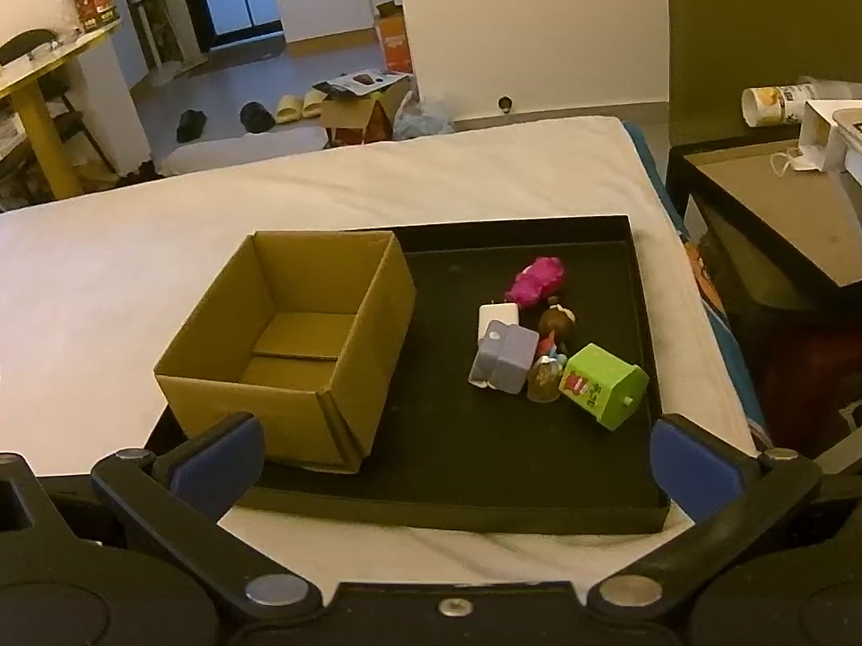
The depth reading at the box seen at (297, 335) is 57 centimeters.
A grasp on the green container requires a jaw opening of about 6 centimeters.
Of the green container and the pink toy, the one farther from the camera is the pink toy.
